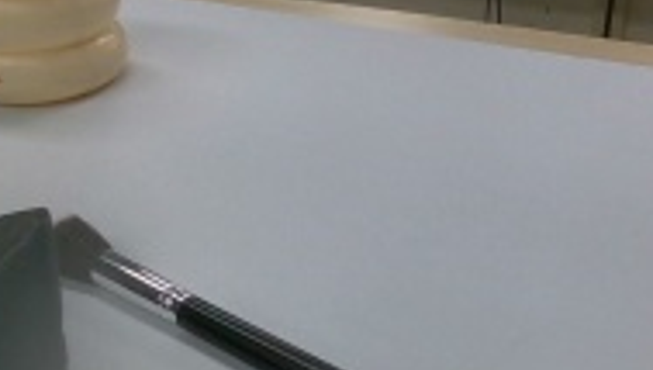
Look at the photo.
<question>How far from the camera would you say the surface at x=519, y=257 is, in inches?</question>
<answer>11.7 in.</answer>
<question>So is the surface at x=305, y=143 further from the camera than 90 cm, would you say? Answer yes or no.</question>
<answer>No.</answer>
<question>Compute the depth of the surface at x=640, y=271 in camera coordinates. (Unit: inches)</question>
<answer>11.2 in.</answer>
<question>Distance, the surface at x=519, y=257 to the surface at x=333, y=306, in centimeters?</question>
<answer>7.8 cm.</answer>
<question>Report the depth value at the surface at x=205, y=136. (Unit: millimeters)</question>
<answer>401 mm.</answer>
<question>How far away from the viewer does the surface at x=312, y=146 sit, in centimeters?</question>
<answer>38.6 cm.</answer>
